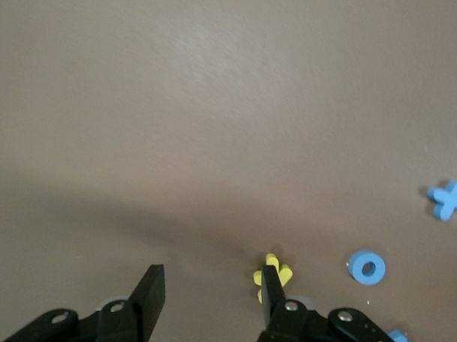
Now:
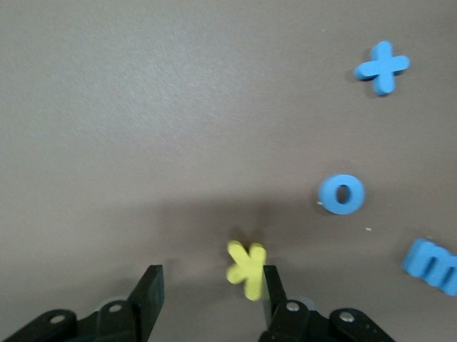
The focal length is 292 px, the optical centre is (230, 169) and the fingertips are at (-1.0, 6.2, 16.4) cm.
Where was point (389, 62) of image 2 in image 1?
out of view
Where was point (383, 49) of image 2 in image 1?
out of view
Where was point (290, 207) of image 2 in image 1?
[326, 254]
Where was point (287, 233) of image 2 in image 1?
[312, 271]
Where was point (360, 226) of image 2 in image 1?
[365, 297]
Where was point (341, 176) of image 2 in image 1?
[374, 256]
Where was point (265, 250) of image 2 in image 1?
[292, 273]
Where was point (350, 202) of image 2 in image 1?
[369, 277]
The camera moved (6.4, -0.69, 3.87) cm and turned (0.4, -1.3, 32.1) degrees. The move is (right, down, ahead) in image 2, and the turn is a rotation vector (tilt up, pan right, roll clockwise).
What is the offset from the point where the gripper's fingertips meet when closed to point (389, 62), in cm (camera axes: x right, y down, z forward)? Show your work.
Match in image 1: out of view, so can't triangulate
Estimated depth ≈ 16.7 cm
Right of the camera = (x - centre x) × depth / focal length = (389 - 230) × 16.7 / 292 = 9.1 cm
Down from the camera = (y - centre y) × depth / focal length = (62 - 169) × 16.7 / 292 = -6.1 cm
Offset = (right, down, depth) - fingertips = (9.1, -6.1, 16.7) - (-1.0, 6.2, 16.4) = (10.1, -12.3, 0.3) cm
If I closed now, would that point be between the fingertips? no
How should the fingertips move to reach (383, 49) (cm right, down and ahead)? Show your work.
Match in image 1: out of view, so can't triangulate
Estimated depth ≈ 16.7 cm
Right of the camera ≈ 8.9 cm
Down from the camera ≈ -7.0 cm
Offset = (right, down, depth) - fingertips = (8.9, -7.0, 16.7) - (-1.0, 6.2, 16.4) = (9.9, -13.2, 0.3) cm
If I closed now, would that point be between the fingertips? no
